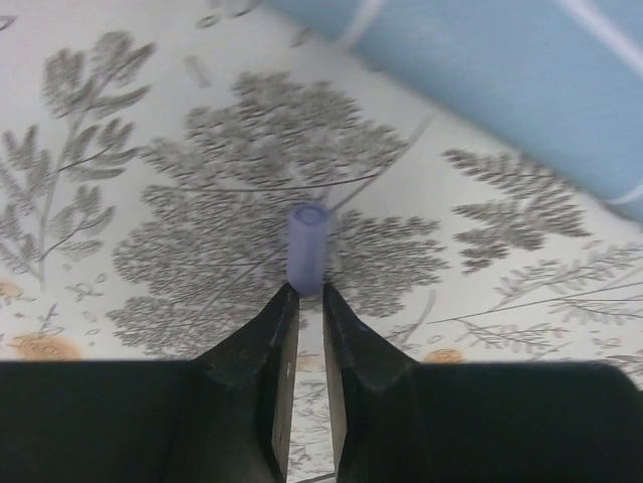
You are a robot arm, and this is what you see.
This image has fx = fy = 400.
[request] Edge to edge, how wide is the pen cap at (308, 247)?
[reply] 1.3 centimeters.
